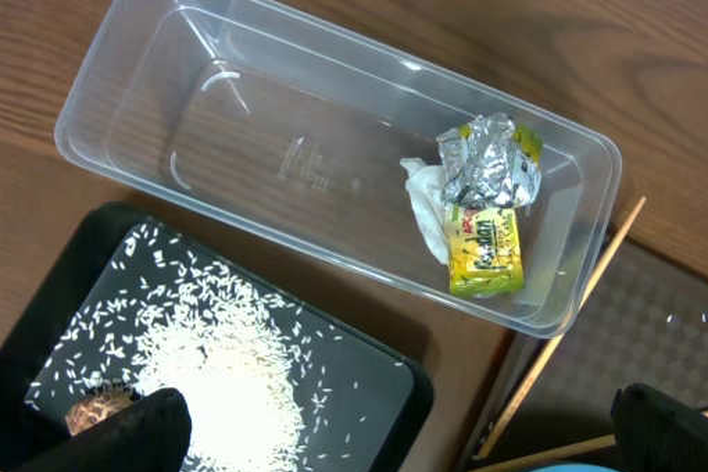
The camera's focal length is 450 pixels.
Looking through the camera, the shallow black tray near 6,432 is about 31.3cm away.
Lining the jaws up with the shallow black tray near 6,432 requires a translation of 27.7cm left and 17.9cm down.
